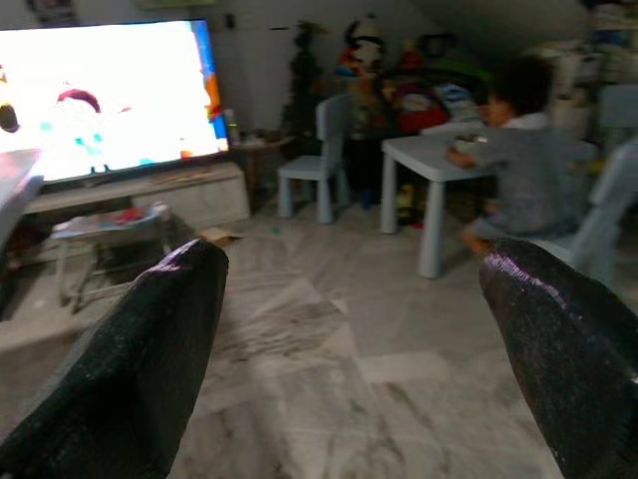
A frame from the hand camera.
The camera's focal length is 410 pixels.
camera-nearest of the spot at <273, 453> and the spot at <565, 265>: The spot at <565, 265>.
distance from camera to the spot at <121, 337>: 62 mm.
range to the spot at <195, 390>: 84 mm.
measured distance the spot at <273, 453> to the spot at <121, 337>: 1080 mm.
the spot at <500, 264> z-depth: 93 mm.
